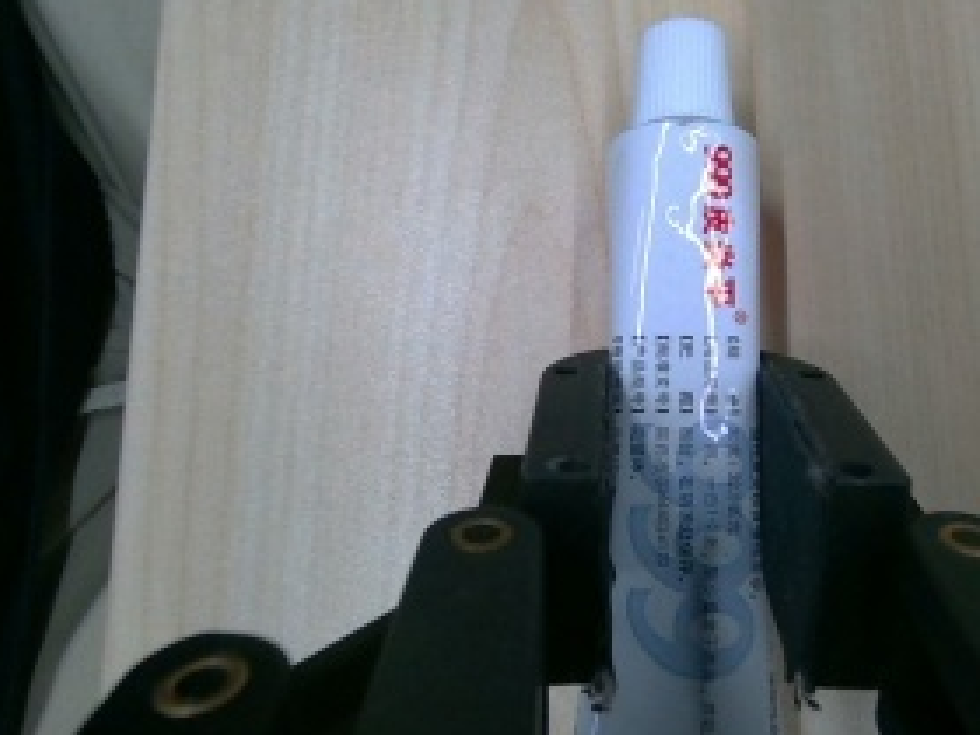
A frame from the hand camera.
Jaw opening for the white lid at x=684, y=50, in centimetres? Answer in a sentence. To fit around the white lid at x=684, y=50, the fingers should spread 1.1 cm.
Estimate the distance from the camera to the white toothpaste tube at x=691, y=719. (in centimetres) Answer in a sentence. The camera sees the white toothpaste tube at x=691, y=719 at a depth of 7.5 cm.
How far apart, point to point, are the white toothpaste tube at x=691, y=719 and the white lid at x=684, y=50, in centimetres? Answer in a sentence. A string stretched from the white toothpaste tube at x=691, y=719 to the white lid at x=684, y=50 would measure 7.5 cm.
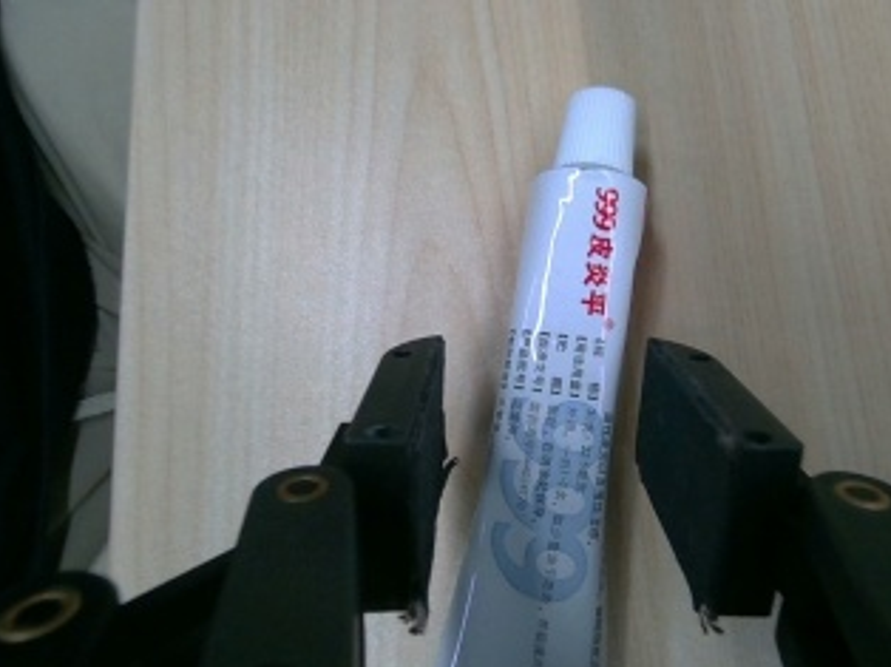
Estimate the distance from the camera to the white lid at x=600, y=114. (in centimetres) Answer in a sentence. The camera sees the white lid at x=600, y=114 at a depth of 11.2 cm.
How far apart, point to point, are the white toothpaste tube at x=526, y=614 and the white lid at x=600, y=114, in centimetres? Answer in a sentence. A string stretched from the white toothpaste tube at x=526, y=614 to the white lid at x=600, y=114 would measure 8.7 cm.
